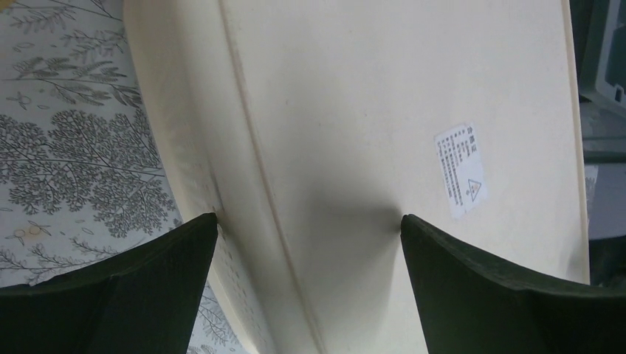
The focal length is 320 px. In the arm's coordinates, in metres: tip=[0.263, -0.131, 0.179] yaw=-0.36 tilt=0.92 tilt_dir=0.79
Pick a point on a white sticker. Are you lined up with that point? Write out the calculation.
White sticker: at (461, 169)
Where the gripper would land if lowered vertically: (309, 220)
Gap right in the image ≈ 0.077 m
Gap up in the image ≈ 0.023 m
Image right, in the arm's axes = (cos(yaw), sin(yaw)) = (cos(-0.36), sin(-0.36)) = (0.936, -0.352)
Image up, in the arm's axes = (-sin(yaw), cos(yaw)) = (0.352, 0.936)
Move = gap right × image right + gap up × image up = 0.077 × (0.936, -0.352) + 0.023 × (0.352, 0.936) = (0.080, -0.006) m
New position = tip + move = (0.263, -0.131) + (0.080, -0.006) = (0.343, -0.137) m
Length of the move = √(0.080² + (-0.006)²) = 0.080 m
Lined up (within 0.02 m)? 0.080 ≥ 0.02, so no
